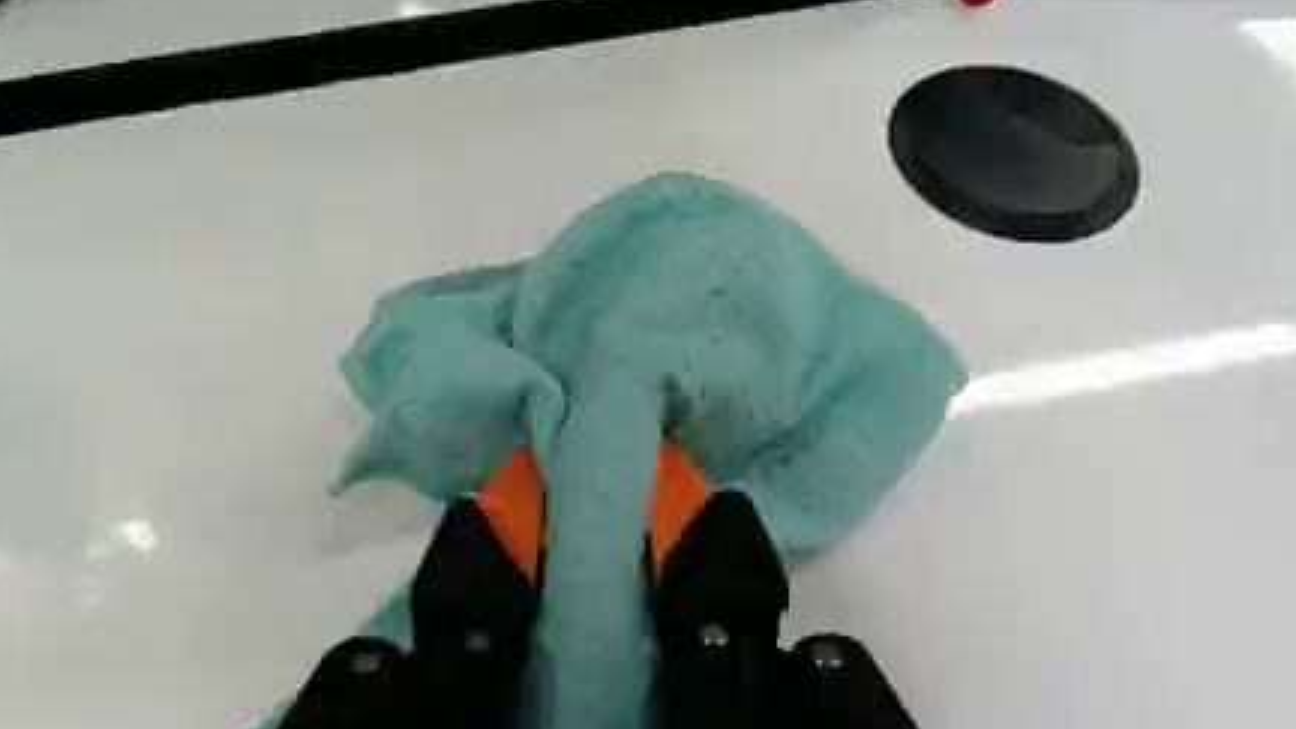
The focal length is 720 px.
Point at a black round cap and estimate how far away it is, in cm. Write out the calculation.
Position in the image: (1018, 157)
Edge pixels: (903, 99), (1126, 210)
Size in pixels = √((1126 - 903)² + (210 - 99)²) = 249 px
Actual size ≈ 8.9 cm
Distance from the camera = focal length × actual size / size in pixels = 720 × 8.9 / 249 = 25.7 cm
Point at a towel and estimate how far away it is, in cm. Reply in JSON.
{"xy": [685, 316], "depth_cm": 17.2}
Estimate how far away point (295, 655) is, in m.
0.192
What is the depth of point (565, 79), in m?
0.297
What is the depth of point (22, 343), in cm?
24.2
